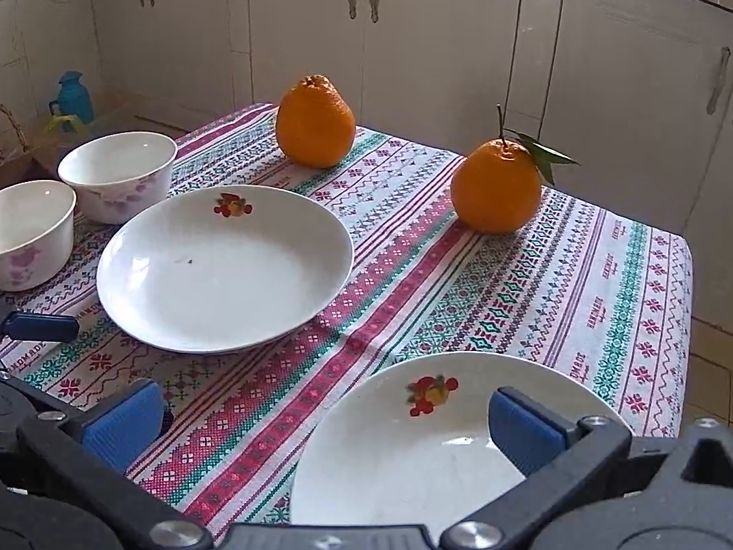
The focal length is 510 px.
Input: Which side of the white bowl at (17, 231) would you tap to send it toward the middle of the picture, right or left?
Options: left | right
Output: left
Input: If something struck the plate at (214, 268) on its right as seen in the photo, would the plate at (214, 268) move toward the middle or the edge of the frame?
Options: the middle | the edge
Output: the edge
